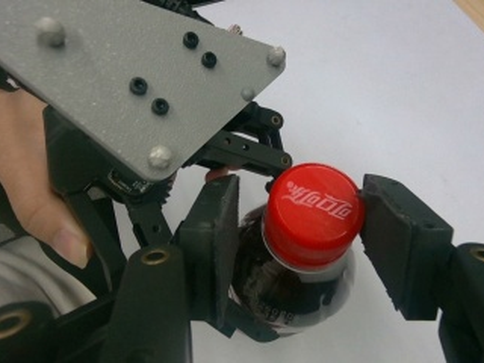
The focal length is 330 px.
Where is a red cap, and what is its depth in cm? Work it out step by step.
Location: (313, 215)
Edge pixels: (296, 267), (329, 167)
Span in the image = √((329 − 296)² + (267 − 167)²) = 105 px
Physical span ≈ 3.7 cm
Depth = focal length × physical span / span in the image = 330 × 3.7 / 105 = 11.6 cm
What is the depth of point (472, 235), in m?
0.302
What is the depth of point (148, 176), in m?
0.087
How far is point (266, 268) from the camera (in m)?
0.135
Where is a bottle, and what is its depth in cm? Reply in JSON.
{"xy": [298, 288], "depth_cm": 13.3}
